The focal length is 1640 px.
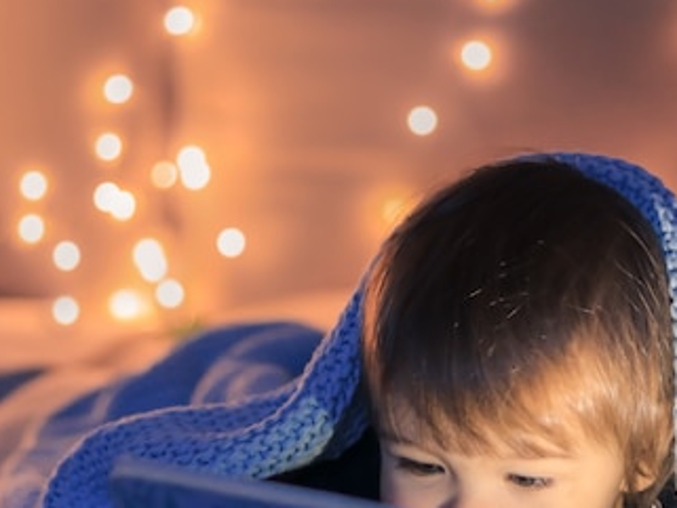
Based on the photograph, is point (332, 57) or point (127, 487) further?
point (332, 57)

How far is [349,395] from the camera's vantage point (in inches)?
44.7

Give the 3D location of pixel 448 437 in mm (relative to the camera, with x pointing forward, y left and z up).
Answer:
(1011, -68, -113)

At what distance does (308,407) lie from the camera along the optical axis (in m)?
1.12

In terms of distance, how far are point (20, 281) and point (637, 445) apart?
1321mm

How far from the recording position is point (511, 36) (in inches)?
80.4

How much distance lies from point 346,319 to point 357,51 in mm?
1002

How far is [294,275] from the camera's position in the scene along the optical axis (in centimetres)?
207

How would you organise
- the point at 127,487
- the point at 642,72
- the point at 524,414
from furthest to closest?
the point at 642,72
the point at 524,414
the point at 127,487

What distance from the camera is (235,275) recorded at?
210cm

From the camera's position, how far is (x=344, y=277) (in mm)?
2075

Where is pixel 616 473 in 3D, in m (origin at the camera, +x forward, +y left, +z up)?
(1.08, -0.18, -0.15)

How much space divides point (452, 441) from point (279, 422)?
0.15 metres

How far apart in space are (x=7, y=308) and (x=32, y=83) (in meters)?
0.32

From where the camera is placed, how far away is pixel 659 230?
43.4 inches

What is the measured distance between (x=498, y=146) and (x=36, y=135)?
638 millimetres

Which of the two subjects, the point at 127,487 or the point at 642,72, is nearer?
the point at 127,487

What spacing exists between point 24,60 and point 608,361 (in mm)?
1363

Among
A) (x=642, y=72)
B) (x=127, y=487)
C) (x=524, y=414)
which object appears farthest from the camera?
(x=642, y=72)

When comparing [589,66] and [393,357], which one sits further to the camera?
[589,66]

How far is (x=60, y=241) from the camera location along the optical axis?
221cm

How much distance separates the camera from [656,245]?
1.09m

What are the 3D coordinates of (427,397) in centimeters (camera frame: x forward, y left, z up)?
(102, -5, -9)
